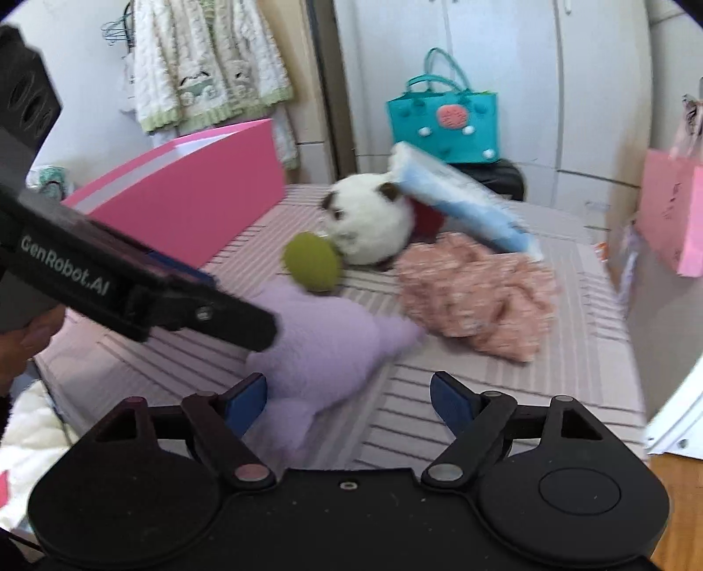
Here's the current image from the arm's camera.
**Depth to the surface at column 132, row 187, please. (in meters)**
About 0.212 m

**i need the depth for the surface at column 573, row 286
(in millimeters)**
About 219 mm

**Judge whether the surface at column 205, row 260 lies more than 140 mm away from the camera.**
Yes

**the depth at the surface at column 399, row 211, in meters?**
About 0.239 m

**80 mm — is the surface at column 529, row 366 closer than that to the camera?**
No

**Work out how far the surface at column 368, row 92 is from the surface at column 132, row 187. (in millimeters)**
About 960 mm

